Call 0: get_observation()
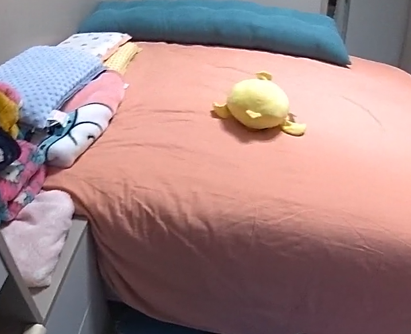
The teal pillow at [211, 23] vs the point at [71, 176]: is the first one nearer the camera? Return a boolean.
False
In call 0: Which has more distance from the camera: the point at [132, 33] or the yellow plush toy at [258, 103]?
The point at [132, 33]
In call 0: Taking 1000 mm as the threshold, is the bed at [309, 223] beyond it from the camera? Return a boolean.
False
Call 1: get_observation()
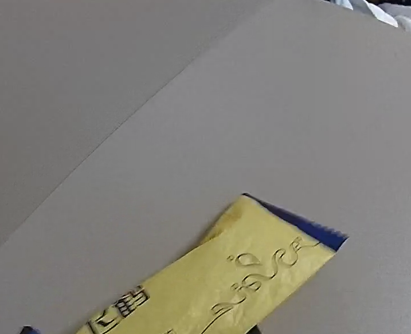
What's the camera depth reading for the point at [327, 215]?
About 149 mm
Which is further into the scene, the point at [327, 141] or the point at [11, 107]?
The point at [327, 141]
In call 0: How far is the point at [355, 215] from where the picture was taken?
About 763 mm
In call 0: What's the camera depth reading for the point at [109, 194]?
About 745 mm
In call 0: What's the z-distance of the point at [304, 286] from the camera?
About 770 mm
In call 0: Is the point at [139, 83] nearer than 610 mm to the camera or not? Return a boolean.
False
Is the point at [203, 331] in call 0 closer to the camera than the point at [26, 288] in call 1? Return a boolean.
False
